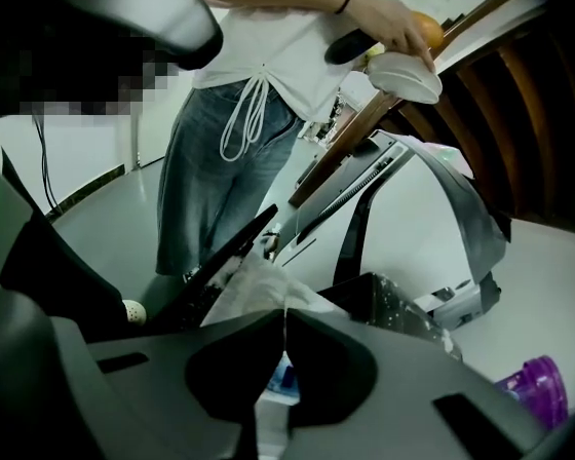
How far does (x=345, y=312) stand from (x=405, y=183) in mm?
371

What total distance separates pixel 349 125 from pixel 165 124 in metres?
1.687

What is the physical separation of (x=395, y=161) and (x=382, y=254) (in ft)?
0.910

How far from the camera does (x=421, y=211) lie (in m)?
0.289

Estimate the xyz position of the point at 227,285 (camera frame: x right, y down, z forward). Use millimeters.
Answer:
(-47, 44, 113)

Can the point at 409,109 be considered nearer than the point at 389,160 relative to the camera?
No

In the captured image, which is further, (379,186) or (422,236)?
(379,186)

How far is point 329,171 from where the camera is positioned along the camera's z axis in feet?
4.379

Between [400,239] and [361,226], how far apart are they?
4.66 inches

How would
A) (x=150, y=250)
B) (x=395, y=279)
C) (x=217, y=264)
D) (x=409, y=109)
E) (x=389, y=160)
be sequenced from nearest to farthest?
(x=217, y=264) → (x=395, y=279) → (x=389, y=160) → (x=150, y=250) → (x=409, y=109)

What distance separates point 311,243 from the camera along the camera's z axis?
0.586m

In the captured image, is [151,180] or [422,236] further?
[151,180]

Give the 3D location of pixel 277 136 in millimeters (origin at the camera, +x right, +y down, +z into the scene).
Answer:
(-22, -222, 333)

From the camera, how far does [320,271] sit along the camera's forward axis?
19.17 inches

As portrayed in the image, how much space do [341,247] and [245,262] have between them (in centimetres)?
37.5

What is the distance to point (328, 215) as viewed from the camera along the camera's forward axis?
1.876ft

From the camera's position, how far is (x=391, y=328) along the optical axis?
118mm

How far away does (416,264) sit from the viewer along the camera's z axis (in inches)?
11.64

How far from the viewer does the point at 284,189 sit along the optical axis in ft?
5.970

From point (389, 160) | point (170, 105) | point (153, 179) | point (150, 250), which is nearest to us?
point (389, 160)

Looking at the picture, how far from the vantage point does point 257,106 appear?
24.7 centimetres

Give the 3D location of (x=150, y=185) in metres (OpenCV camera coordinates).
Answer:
(-1.052, -0.347, 0.934)

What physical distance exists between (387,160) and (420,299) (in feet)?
1.386
